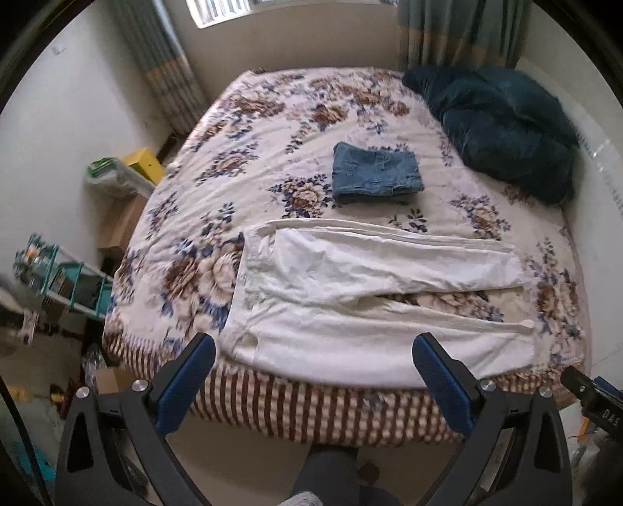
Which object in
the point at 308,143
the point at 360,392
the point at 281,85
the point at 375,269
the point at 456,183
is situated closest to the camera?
the point at 360,392

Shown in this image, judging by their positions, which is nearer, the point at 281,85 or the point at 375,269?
the point at 375,269

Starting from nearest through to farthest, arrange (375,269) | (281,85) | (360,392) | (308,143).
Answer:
(360,392), (375,269), (308,143), (281,85)

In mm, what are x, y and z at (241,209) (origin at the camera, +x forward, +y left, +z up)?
(709, 221, 168)

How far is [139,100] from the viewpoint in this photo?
3.875 feet

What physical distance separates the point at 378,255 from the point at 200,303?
0.49m

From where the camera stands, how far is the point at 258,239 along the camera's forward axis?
645 mm

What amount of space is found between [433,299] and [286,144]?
2.387ft

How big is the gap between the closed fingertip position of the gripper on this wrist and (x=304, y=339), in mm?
417

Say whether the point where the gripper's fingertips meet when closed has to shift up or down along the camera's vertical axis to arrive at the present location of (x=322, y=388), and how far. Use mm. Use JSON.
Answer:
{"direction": "down", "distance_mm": 237}

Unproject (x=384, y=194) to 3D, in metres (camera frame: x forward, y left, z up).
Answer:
(0.637, -0.204, 0.195)

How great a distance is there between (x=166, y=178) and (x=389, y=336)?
1053mm

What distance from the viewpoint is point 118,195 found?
3.830 feet

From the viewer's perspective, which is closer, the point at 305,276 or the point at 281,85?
the point at 305,276

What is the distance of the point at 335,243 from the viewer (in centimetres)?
63.5

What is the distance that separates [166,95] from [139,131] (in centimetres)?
37.0

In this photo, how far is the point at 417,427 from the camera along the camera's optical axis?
0.41 meters

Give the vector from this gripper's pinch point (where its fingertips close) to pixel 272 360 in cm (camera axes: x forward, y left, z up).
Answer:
(36.1, 8.7, -17.9)

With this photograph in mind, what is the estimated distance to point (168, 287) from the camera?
63.0 cm

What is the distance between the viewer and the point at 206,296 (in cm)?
60.5

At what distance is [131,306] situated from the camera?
63.0cm

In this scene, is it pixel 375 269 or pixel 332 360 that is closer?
pixel 332 360

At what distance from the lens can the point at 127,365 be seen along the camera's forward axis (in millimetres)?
552

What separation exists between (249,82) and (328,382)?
1.57 m

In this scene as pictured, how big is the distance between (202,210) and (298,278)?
41.5 centimetres

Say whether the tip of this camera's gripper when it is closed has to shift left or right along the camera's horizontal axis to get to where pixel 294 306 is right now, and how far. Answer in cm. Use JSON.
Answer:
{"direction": "left", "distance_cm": 4.3}

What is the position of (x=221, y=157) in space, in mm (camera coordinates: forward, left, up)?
(835, 359, 423)
